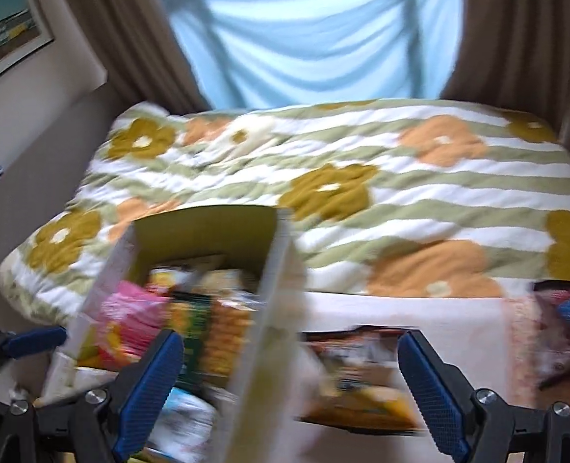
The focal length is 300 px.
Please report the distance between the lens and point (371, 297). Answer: 38.0 cm
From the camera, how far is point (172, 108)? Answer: 142.3 cm
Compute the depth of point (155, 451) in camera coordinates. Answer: 17.8 cm
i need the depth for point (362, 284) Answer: 58.8 cm
